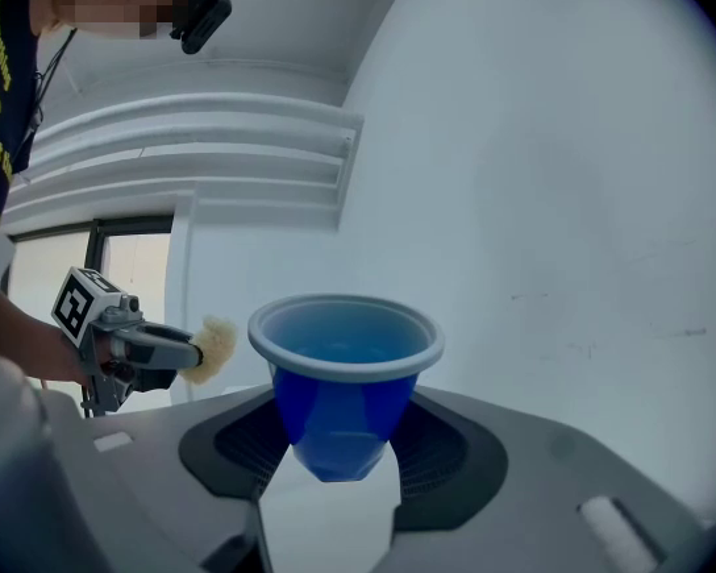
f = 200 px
Checking: how far is the spot at [432, 345] from the spot at [382, 418], in millimeters? Digits only.
37
Is the spot at [504, 145] nearer to the point the photo was taken from than the spot at [382, 418]? Return a boolean.
false
From where this photo was taken, how far away is the spot at [429, 457], in millimeters? Digits only.
73
What's the camera's distance to the spot at [432, 345], in millimeters? Digits only.
73
Find the depth of the spot at [198, 169]. Use millimeters. Digits only.
967
At what distance from the camera does the spot at [437, 177] appear, in millimeters? Digits only.
480
